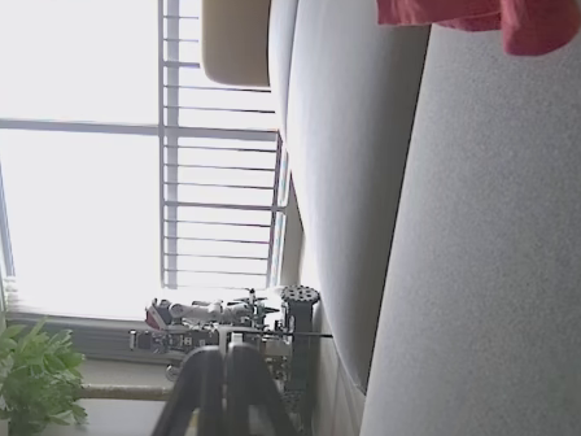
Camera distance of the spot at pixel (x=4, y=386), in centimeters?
376.4
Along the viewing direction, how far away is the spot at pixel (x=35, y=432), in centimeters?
380.2
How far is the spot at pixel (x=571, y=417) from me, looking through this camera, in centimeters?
21.9
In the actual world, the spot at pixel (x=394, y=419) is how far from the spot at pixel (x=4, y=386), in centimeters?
394.8
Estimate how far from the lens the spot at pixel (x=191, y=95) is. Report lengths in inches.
168.9
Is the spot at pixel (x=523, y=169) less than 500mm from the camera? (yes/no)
Yes
